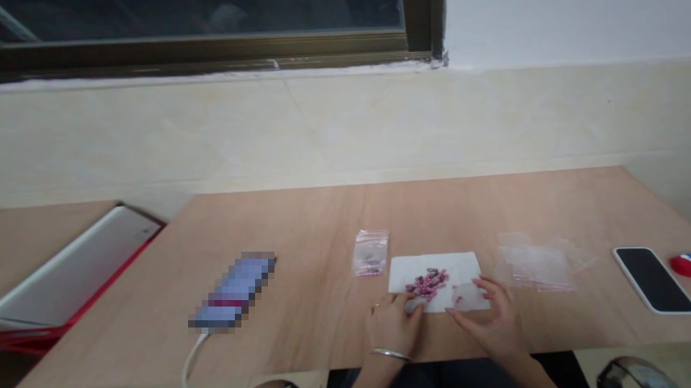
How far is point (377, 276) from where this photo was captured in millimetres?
522

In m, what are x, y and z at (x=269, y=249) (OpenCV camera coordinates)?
(-0.150, 0.158, 0.663)

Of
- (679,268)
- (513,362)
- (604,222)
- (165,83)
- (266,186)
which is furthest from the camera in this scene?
(266,186)

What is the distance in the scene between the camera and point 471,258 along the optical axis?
48.0cm

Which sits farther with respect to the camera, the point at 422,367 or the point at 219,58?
the point at 219,58

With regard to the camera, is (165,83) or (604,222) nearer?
(604,222)

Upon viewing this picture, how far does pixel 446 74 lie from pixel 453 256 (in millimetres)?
477

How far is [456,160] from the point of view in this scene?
2.037 feet

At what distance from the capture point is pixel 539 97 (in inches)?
17.85

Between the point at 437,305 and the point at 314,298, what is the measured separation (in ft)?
0.742

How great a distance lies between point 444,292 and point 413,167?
393 millimetres

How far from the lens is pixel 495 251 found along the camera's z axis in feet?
1.552

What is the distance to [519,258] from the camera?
0.446 meters

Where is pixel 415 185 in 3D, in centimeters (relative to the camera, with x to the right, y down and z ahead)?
(19.1, -3.2, 69.6)

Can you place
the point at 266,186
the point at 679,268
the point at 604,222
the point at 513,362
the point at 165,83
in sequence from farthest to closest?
the point at 266,186 → the point at 165,83 → the point at 604,222 → the point at 679,268 → the point at 513,362

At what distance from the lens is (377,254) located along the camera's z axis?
0.555m

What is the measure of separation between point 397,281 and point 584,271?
0.354m

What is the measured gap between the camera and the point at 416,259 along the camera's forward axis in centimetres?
51.8

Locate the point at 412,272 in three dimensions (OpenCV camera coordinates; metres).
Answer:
(0.131, 0.202, 0.501)

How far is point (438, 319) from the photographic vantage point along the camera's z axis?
0.425 metres

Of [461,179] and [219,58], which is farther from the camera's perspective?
[461,179]

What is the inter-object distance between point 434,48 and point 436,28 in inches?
1.50

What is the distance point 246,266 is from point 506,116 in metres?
0.676
